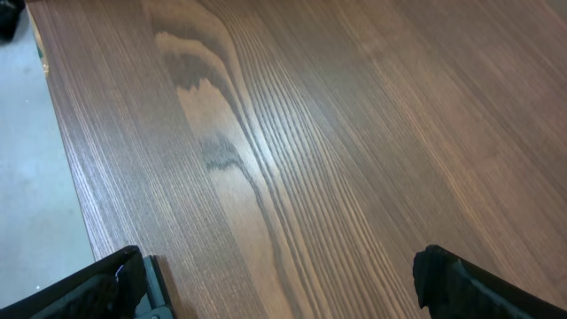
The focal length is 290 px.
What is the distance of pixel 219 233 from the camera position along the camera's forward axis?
328mm

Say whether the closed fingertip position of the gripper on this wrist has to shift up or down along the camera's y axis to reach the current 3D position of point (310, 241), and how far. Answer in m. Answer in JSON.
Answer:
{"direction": "down", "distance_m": 0.060}

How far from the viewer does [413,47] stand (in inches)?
17.62

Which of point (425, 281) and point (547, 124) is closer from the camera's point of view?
point (425, 281)

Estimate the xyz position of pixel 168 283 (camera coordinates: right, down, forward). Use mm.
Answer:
(-124, 131, 306)

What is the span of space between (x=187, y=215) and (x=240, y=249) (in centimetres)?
7.3

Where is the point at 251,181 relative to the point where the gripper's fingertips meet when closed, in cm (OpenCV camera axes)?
(-4.0, -0.9, 25.6)

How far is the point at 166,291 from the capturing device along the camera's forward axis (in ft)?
0.990

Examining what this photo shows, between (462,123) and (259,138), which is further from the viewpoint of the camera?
(462,123)

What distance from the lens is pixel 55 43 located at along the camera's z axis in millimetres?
396

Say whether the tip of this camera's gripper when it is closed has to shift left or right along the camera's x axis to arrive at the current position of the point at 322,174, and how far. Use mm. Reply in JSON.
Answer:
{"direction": "right", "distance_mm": 48}

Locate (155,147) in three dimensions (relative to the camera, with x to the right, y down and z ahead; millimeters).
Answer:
(-161, -16, 357)

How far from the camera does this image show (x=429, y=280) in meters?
0.091

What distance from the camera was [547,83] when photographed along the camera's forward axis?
0.448 meters

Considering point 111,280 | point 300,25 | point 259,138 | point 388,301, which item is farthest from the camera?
point 300,25

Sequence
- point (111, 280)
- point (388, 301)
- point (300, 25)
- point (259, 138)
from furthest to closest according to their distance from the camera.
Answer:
point (300, 25) > point (259, 138) > point (388, 301) > point (111, 280)

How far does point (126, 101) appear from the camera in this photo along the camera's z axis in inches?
14.75

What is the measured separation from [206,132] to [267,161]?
0.287 ft

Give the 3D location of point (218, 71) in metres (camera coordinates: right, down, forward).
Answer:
(-0.093, -0.125, 0.402)

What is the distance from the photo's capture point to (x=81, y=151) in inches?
13.69

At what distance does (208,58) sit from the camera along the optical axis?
40.8 centimetres

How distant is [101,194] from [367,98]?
1.187 ft

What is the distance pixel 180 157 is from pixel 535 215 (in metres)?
0.461

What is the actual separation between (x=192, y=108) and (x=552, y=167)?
1.643 feet

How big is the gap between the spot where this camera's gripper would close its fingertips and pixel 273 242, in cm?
24.2

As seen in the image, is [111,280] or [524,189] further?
[524,189]

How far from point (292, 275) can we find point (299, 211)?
0.235 feet
